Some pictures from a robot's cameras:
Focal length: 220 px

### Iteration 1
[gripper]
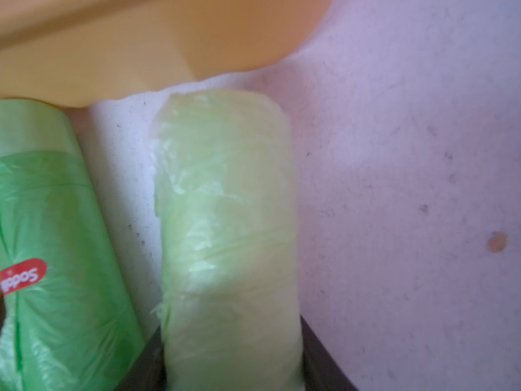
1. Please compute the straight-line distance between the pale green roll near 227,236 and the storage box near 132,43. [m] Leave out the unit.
0.065
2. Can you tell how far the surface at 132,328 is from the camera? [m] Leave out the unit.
0.092
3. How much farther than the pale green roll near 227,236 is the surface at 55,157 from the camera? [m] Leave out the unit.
0.026

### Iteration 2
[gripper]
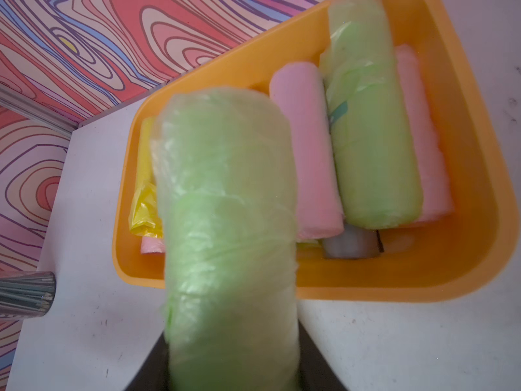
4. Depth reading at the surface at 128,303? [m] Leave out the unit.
0.321
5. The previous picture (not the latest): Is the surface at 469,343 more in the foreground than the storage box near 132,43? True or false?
False
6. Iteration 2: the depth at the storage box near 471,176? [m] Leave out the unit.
0.159
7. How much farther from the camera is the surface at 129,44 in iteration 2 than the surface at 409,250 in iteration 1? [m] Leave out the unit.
0.279
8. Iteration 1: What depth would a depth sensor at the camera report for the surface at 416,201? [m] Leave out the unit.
0.102
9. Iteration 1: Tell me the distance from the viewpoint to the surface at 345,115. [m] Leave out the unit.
0.106
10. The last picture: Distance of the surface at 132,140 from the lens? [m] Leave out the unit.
0.302
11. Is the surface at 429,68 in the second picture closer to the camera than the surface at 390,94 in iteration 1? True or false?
False
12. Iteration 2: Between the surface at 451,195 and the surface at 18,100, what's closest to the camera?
surface at 451,195
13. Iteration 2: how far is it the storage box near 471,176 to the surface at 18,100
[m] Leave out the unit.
0.829
